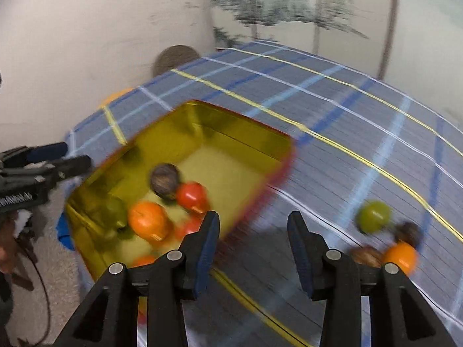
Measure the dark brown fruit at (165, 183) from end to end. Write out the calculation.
Actual span ≈ 4.1 cm
Edges: (165, 163), (165, 200)
Span in pixels = 200 - 163 = 37 px
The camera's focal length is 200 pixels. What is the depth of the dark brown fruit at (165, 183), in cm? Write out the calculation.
Depth = focal length · actual span / span in pixels = 200 · 4.1 / 37 = 22.2 cm
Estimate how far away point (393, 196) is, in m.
0.206
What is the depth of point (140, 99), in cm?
39.8
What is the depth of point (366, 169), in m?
0.237
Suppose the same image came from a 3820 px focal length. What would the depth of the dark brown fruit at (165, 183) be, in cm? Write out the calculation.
Depth = focal length · actual span / span in pixels = 3820 · 4.1 / 37 = 423.3 cm
